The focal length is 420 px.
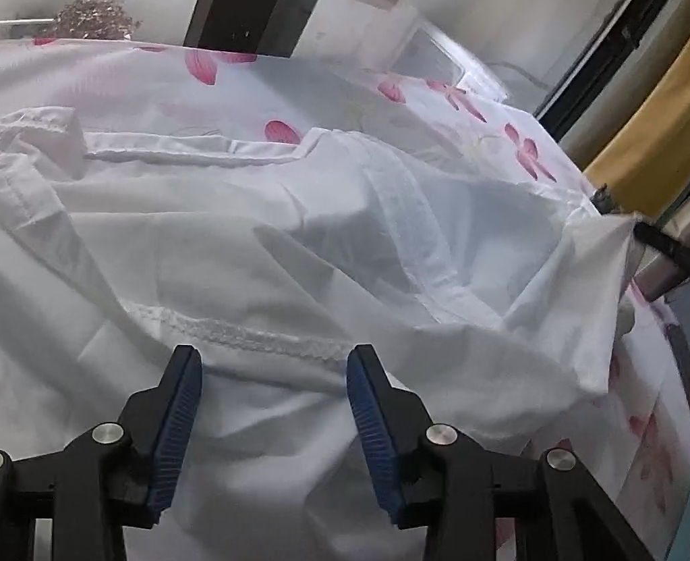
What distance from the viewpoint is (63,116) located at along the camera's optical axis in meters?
0.181

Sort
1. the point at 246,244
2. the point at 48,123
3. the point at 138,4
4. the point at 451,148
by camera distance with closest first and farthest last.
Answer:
1. the point at 246,244
2. the point at 48,123
3. the point at 451,148
4. the point at 138,4

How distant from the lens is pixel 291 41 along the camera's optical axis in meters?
0.398

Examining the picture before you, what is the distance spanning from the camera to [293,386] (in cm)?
13.8

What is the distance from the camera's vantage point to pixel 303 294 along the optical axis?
14.9cm

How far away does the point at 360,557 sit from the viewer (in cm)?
12.7

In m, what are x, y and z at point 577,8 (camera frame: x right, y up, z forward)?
(1.081, 1.119, 1.320)

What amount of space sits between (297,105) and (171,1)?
154.4 centimetres

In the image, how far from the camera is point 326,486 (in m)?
0.130

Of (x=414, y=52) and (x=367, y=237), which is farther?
(x=414, y=52)

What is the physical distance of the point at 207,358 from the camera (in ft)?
0.422

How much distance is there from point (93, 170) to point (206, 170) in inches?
2.50

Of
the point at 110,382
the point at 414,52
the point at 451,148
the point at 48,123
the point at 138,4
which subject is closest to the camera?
the point at 110,382

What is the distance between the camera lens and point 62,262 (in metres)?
0.126

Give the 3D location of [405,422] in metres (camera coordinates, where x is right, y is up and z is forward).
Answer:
(0.014, -0.031, 0.089)

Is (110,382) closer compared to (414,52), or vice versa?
(110,382)

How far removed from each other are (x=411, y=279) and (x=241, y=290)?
9.4cm

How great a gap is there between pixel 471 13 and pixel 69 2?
6.364ft

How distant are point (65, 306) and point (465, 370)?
154 millimetres

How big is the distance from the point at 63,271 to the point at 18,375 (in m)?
0.042

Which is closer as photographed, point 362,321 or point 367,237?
point 362,321

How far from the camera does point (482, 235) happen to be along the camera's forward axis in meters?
0.246

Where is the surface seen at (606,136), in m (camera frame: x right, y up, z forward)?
(0.535, 0.265, 0.679)
